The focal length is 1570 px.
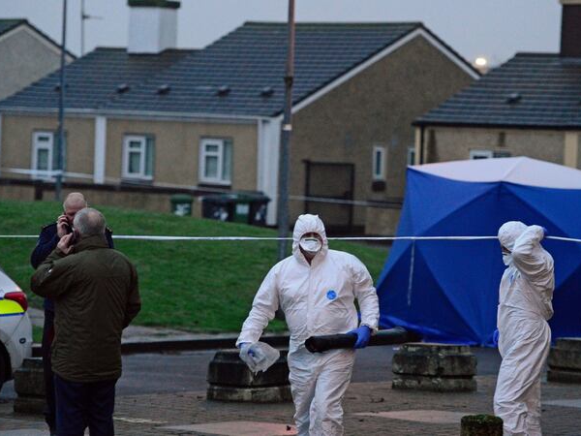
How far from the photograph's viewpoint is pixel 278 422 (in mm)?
13230

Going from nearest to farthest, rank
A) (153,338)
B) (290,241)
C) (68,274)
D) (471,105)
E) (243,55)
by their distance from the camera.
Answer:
(68,274)
(153,338)
(290,241)
(471,105)
(243,55)

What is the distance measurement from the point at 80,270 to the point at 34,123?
42.5 meters

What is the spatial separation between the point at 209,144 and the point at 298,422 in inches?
1437

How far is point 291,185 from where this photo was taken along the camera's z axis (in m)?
45.8

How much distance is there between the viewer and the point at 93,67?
173 feet

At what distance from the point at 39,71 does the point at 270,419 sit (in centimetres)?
4760

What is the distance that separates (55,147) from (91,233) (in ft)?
135

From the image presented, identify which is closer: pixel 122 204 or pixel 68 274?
pixel 68 274

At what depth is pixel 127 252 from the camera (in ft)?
85.7

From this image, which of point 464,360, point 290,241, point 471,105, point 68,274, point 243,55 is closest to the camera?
point 68,274

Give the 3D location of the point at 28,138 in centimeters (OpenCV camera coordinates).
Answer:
(-849, -259, 5111)

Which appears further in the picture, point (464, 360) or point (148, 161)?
point (148, 161)

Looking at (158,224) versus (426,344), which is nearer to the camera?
(426,344)

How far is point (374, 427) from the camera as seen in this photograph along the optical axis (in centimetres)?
1313

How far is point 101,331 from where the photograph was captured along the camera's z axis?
30.3ft

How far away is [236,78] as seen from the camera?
48.2m

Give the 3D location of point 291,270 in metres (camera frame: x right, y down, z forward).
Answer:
(0.01, 0.36, 10.69)

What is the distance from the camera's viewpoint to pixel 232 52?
50284 mm

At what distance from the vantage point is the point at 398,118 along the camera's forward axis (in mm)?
48892

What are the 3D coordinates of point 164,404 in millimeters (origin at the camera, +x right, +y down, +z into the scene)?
(-1158, 1709, 14426)

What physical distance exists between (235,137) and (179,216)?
1469 centimetres

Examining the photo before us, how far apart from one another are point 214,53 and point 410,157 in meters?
7.14
